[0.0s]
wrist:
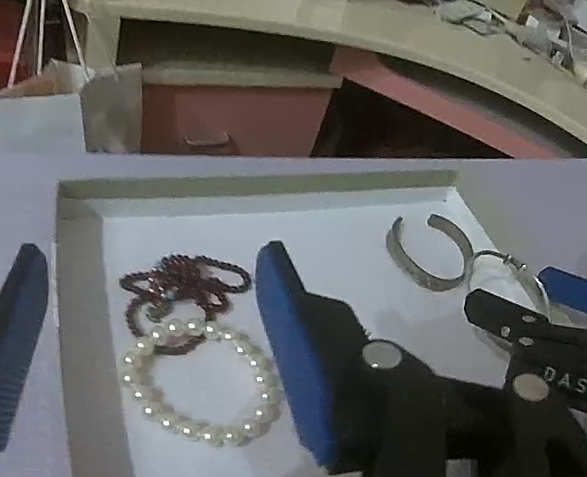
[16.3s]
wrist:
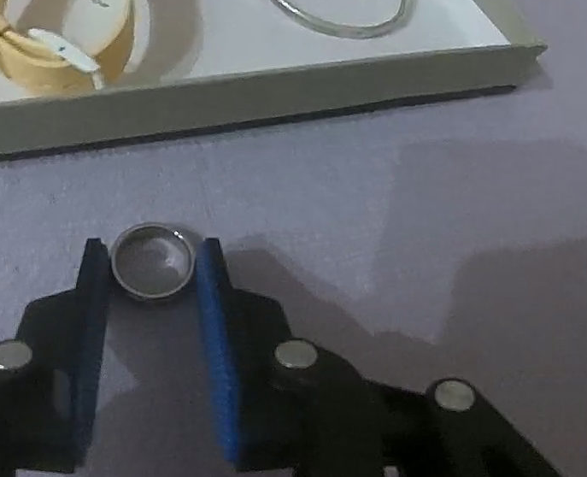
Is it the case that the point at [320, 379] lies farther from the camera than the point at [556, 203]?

no

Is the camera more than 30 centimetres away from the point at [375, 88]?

no

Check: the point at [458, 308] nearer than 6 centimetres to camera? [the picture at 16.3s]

no

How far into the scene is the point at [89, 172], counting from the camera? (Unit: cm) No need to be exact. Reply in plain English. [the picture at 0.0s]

Maybe 32 centimetres.

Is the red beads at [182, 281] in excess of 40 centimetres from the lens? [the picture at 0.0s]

no

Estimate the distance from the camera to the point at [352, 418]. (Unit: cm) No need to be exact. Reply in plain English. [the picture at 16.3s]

7 centimetres.

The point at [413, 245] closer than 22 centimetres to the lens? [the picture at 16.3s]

yes

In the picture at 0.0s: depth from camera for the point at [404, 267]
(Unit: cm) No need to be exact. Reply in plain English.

Depth: 34 centimetres.

